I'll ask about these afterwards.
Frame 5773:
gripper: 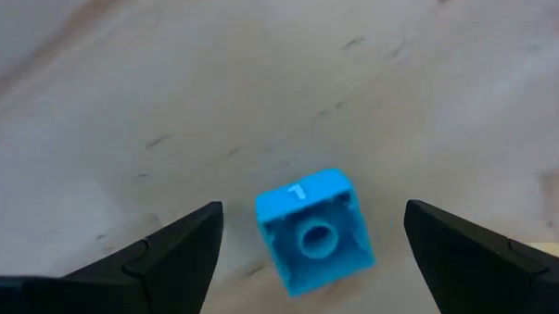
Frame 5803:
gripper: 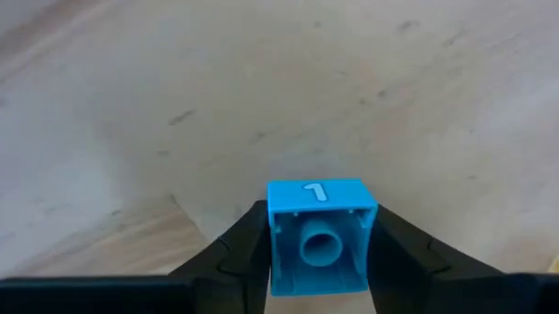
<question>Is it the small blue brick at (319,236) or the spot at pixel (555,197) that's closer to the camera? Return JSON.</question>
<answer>{"estimate": "small blue brick at (319,236)"}</answer>
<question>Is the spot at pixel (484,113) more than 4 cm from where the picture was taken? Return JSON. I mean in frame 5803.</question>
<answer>{"estimate": true}</answer>
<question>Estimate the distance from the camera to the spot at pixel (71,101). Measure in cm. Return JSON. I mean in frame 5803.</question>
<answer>{"estimate_cm": 8.5}</answer>
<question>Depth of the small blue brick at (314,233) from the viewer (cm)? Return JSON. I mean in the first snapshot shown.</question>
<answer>{"estimate_cm": 10.2}</answer>
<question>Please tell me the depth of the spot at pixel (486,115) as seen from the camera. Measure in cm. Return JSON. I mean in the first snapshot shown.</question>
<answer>{"estimate_cm": 11.7}</answer>
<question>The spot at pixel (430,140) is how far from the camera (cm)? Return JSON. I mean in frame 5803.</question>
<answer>{"estimate_cm": 9.9}</answer>
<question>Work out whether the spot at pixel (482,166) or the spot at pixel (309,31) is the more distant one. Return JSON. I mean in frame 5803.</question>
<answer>{"estimate": "spot at pixel (482,166)"}</answer>
